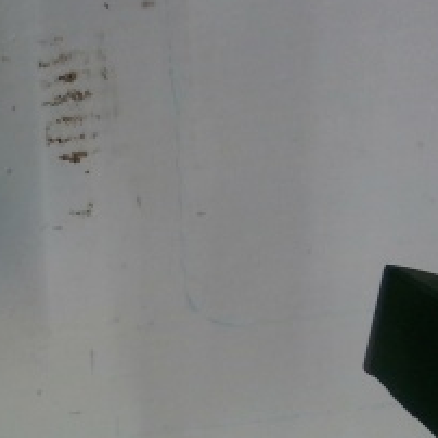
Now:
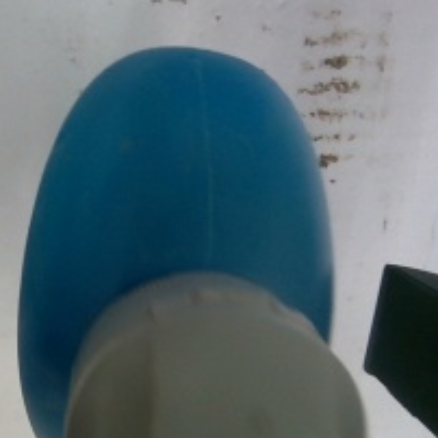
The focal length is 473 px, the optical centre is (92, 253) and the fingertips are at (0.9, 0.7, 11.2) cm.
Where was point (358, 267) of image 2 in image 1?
[124, 239]
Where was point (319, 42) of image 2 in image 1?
[50, 63]
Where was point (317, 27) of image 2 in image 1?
[46, 52]
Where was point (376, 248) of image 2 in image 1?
[136, 221]
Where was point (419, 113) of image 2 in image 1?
[144, 108]
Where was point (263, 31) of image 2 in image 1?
[3, 61]
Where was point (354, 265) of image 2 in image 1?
[121, 238]
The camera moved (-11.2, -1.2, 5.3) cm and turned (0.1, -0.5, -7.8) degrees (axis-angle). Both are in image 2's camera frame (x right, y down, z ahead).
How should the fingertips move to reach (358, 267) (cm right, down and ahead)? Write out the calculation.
In image 1: (124, 239)
Lens distortion: small
Corrected for the turn = (124, 239) rotated by (-0.1, 0.5, 7.8) degrees = (130, 245)
Disparity in x = 130 − 358 = -228 px
Pixels from centre = 130 − 92 = 38 px
Depth = (focal length × move right − pixels from centre × move ahead) ÷ disparity = (473 × (-11.2) − 38 × 5.3) ÷ (-228) = (-5297.6 − 201.4) ÷ (-228) = -5499 ÷ (-228) = 24.1 cm
Right of the camera ≈ 13.7 cm
Down from the camera ≈ 0.8 cm
From the fingertips = (right, down, depth) − fingertips = (13.7, 0.8, 24.1) − (0.9, 0.7, 11.2) = (12.8, 0.1, 12.9) cm
Between the fingers? no
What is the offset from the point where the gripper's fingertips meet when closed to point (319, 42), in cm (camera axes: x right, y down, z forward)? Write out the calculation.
In image 1: (50, 63)
Lens distortion: small
Corrected for the turn = (50, 63) rotated by (-0.1, 0.5, 7.8) degrees = (80, 60)
Disparity in x = 80 − 319 = -239 px
Pixels from centre = 80 − 92 = -12 px
Depth = (focal length × move right − pixels from centre × move ahead) ÷ disparity = (473 × (-11.2) − (-12) × 5.3) ÷ (-239) = (-5297.6 − (-63.6)) ÷ (-239) = -5234 ÷ (-239) = 21.9 cm
Right of the camera ≈ 10.6 cm
Down from the camera ≈ -9.9 cm
From the fingertips = (right, down, depth) − fingertips = (10.6, -9.9, 21.9) − (0.9, 0.7, 11.2) = (9.7, -10.6, 10.7) cm
Between the fingers? no
